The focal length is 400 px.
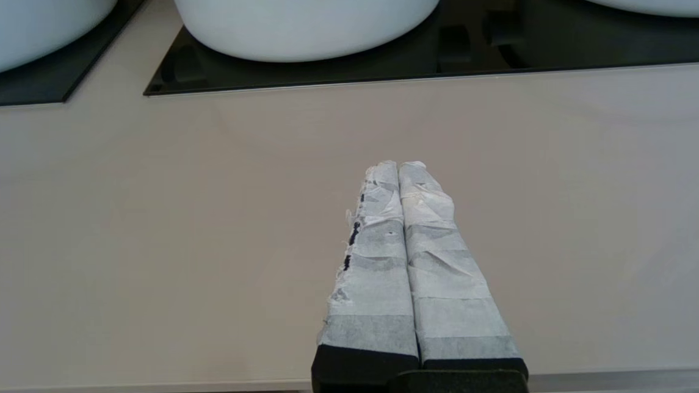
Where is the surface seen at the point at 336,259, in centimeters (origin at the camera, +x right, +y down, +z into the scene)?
(-0.9, 4.4, 27.7)

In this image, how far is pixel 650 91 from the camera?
0.357 m

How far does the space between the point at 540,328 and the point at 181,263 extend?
0.246m

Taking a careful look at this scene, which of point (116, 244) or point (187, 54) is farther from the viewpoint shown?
point (187, 54)

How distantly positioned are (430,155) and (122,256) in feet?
0.828

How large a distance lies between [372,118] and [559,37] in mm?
237

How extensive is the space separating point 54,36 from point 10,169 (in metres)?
0.184

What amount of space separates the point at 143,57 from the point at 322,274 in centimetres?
37.1

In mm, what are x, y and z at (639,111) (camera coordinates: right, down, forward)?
(259, -75, 341)

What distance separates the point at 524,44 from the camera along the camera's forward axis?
42.1 centimetres

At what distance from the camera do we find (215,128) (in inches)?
15.00

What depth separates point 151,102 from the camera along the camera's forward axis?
0.417 m

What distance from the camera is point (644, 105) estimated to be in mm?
346

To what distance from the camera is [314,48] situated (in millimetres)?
410

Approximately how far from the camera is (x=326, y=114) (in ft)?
1.243

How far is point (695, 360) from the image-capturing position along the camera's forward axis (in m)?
0.214

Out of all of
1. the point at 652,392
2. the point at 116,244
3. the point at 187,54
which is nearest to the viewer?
the point at 652,392

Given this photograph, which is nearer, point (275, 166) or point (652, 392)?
point (652, 392)

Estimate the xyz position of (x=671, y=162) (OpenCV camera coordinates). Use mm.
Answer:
(257, -27, 303)

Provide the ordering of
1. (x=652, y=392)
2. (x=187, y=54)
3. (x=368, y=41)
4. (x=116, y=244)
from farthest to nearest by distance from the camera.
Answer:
(x=187, y=54)
(x=368, y=41)
(x=116, y=244)
(x=652, y=392)

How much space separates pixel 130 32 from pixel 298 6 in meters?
0.273

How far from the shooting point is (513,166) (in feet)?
1.039

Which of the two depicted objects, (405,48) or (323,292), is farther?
(405,48)
